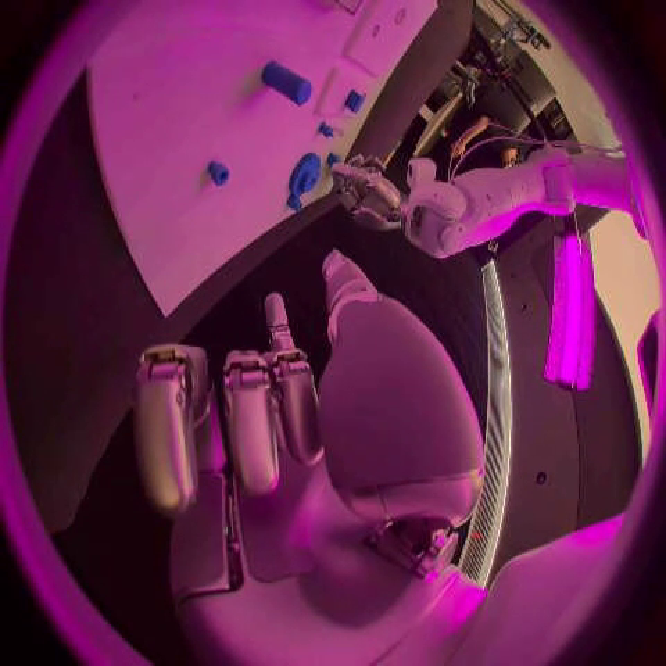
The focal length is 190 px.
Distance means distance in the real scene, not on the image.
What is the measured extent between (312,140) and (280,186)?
0.07 m

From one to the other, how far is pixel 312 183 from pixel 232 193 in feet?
0.48

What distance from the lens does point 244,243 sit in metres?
0.25

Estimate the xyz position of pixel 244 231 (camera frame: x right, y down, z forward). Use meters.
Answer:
(-0.114, -0.112, 0.229)

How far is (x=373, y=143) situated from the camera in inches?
15.59

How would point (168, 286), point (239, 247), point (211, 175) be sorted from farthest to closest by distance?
point (239, 247) > point (168, 286) > point (211, 175)

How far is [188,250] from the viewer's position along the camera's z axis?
0.506ft

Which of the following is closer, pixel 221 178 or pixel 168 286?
pixel 221 178

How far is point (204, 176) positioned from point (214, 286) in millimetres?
180

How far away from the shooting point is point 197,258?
17.8 cm

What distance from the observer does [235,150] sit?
122 millimetres

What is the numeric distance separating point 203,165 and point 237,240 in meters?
0.13

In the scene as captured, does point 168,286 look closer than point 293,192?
Yes

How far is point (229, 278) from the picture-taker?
0.973 ft

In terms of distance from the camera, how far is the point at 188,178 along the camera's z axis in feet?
0.33

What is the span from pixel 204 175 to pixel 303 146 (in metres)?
0.14

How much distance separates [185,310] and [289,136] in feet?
0.77

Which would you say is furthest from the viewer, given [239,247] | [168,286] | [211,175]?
[239,247]

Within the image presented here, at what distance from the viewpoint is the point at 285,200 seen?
26.6cm

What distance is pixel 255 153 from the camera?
14.5 centimetres

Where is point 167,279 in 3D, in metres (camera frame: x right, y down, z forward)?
(-0.165, -0.044, 0.148)

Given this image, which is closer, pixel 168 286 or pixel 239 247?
pixel 168 286

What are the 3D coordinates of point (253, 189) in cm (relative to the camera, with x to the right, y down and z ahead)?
(-8.6, -13.4, 18.4)
